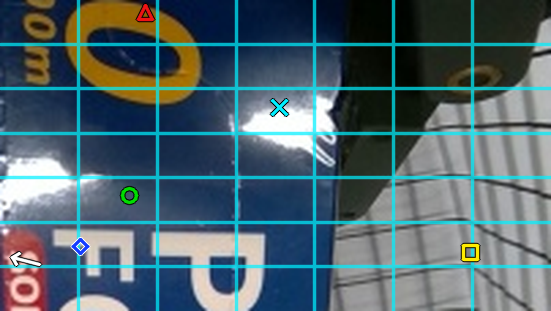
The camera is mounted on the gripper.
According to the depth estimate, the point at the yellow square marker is 0.18 meters from the camera.
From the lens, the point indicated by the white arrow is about 0.07 meters away.
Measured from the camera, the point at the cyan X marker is 0.08 meters away.
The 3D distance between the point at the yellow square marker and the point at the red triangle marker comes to 0.14 meters.
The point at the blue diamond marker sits 0.07 meters from the camera.
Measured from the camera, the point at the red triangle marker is 0.07 meters away.
